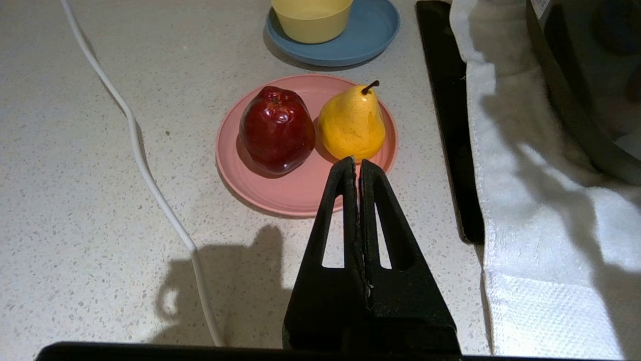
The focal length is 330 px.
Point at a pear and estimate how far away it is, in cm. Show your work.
Location: (350, 121)
Edges: (318, 127), (382, 119)
Apparent size = √((382 - 318)² + (127 - 119)²) = 64 px
Real size ≈ 6.7 cm
Distance from the camera = focal length × real size / apparent size = 330 × 6.7 / 64 = 34.5 cm
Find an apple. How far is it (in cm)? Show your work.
Location: (277, 126)
Edges: (256, 95), (299, 165)
Apparent size = √((299 - 256)² + (165 - 95)²) = 82 px
Real size ≈ 8.2 cm
Distance from the camera = focal length × real size / apparent size = 330 × 8.2 / 82 = 33.0 cm
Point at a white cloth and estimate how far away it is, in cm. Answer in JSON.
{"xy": [562, 213], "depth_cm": 33.0}
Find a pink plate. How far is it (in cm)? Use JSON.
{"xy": [288, 194], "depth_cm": 35.2}
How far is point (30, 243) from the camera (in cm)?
32.8
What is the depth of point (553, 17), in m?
0.378
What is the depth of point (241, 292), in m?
0.302
